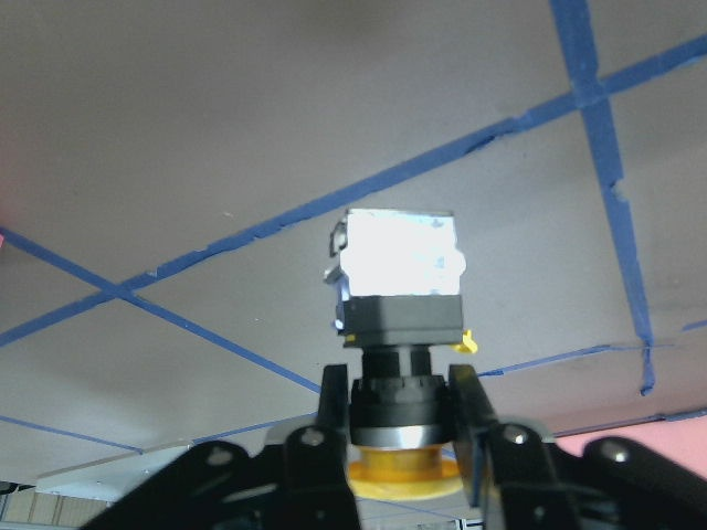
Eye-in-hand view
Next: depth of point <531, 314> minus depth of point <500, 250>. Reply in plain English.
6.3 centimetres farther.
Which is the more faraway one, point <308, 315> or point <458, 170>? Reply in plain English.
It would be point <308, 315>.
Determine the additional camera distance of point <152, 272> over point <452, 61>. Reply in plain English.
By about 9.2 centimetres.
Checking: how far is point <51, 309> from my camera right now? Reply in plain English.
That's 28.3 centimetres.
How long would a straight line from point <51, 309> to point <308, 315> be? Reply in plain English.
Just about 14.1 centimetres.
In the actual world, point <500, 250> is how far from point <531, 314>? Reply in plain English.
The distance is about 8.2 centimetres.
